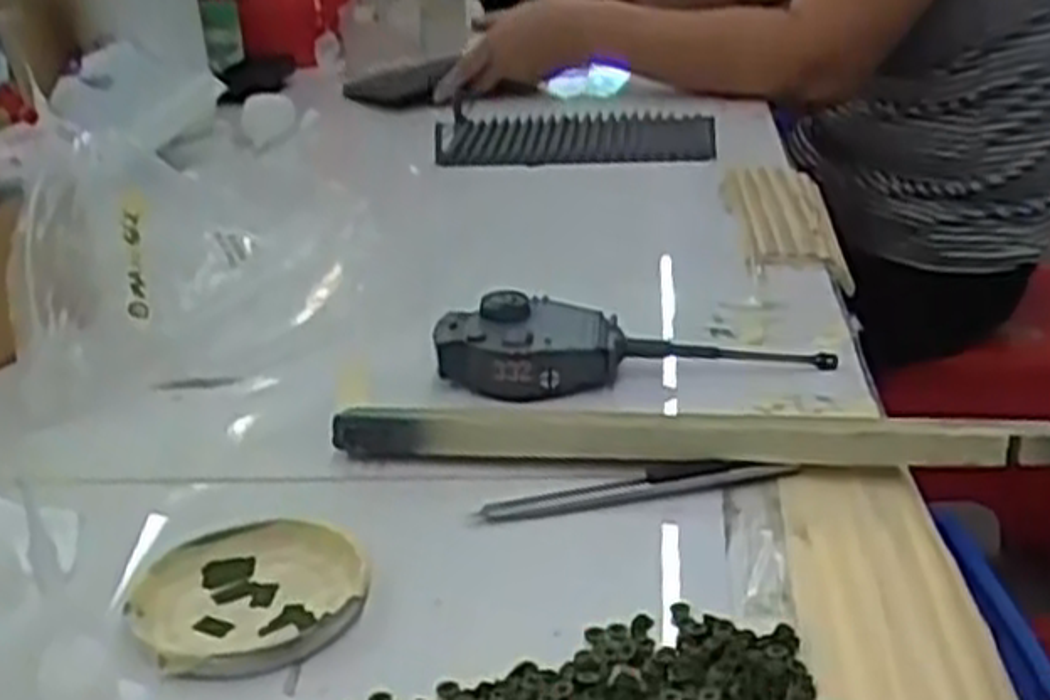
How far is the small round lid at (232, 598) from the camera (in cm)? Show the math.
Edge pixels: (131, 632), (367, 562)
Actual span ≈ 8.7 cm
Span in the image = √((367 − 131)² + (632 − 562)²) = 246 px
Focal length ≈ 1240 px
Distance = focal length × actual span / span in the image = 1240 × 8.7 / 246 = 43.9 cm
